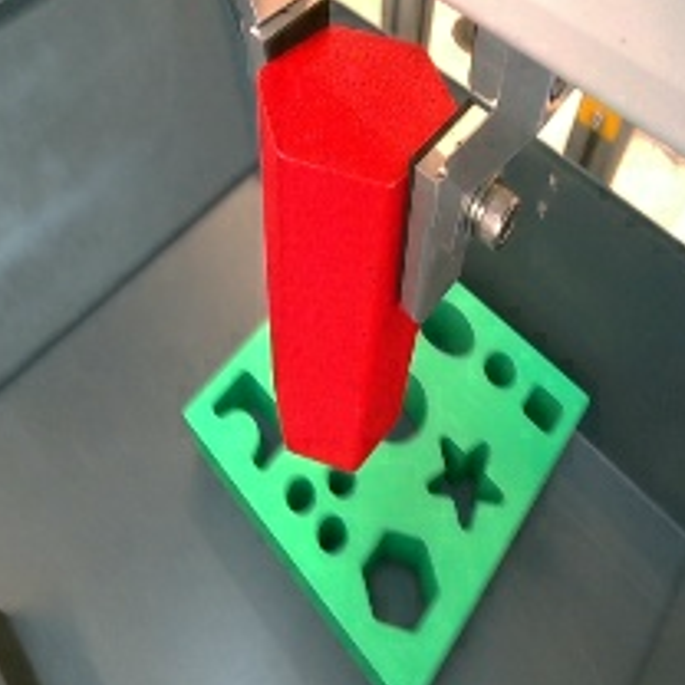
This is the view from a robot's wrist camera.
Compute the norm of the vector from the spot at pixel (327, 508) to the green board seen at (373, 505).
Roughly 0.034 m

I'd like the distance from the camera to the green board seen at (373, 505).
Roughly 0.380 m

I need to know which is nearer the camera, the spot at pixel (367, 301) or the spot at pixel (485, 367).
The spot at pixel (367, 301)

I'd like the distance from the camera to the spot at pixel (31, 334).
Roughly 0.484 m

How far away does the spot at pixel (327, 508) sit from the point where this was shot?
Roughly 0.378 m

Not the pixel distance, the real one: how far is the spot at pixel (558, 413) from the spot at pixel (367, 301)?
Roughly 0.341 m

